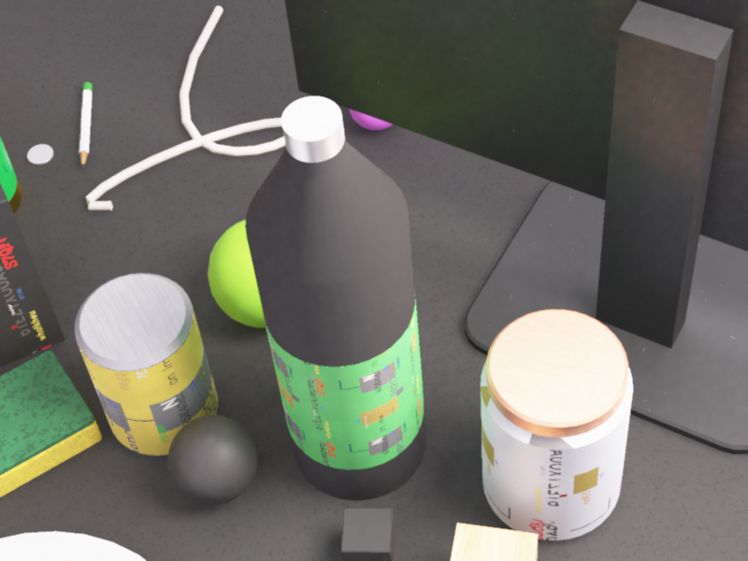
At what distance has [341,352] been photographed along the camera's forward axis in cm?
83.4

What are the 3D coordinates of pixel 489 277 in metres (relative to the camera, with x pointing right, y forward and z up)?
(0.081, 1.056, 0.002)

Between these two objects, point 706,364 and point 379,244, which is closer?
point 379,244

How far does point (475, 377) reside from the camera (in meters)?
1.019

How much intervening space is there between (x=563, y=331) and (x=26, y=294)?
0.368m

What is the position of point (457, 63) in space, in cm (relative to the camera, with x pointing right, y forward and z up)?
(5.2, 94.2, 13.6)

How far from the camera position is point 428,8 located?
0.918 meters

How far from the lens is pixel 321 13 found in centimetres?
97.3

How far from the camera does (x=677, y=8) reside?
81.8 centimetres

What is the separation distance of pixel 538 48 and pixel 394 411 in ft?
0.764

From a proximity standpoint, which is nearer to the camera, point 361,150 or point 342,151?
point 342,151

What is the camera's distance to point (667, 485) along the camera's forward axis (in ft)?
3.148

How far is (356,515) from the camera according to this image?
0.928 metres

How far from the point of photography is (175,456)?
0.943 m

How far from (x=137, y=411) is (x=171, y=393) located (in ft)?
0.086

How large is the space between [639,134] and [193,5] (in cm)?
51.7

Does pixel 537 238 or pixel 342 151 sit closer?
pixel 342 151
